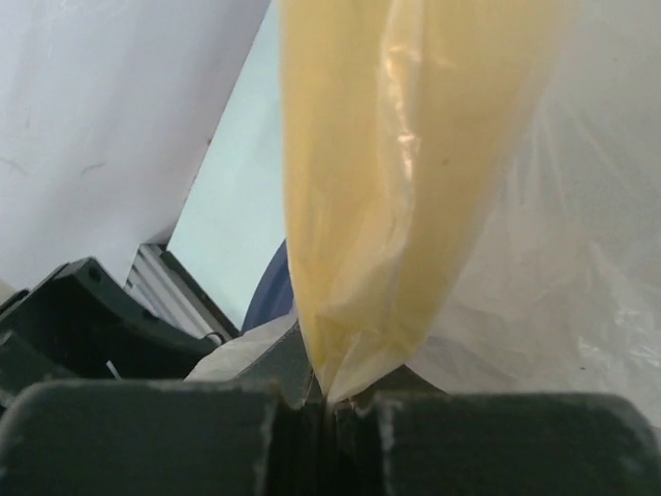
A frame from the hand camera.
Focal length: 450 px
**Question:** What's the as-the-crow-flies distance from point (9, 416) to point (244, 121)?
(A) 24 inches
(B) 47 inches
(C) 12 inches
(D) 92 inches
**Answer:** (A) 24 inches

**Question:** What is the true 3D distance from point (132, 251) to point (389, 389)?
(A) 29 inches
(B) 19 inches
**Answer:** (A) 29 inches

**Question:** Compute the depth of point (244, 121) in camera coordinates.
(A) 16 inches
(B) 11 inches
(C) 35 inches
(D) 24 inches
**Answer:** (D) 24 inches

**Question:** What's the z-distance of point (132, 251) from the camera?
(A) 13 inches
(B) 29 inches
**Answer:** (B) 29 inches

**Question:** From point (164, 129), how far is point (249, 249)?
(A) 15 inches
(B) 9 inches
**Answer:** (B) 9 inches

**Question:** Say the depth of point (249, 249).
(A) 40 inches
(B) 8 inches
(C) 13 inches
(D) 23 inches
**Answer:** (D) 23 inches

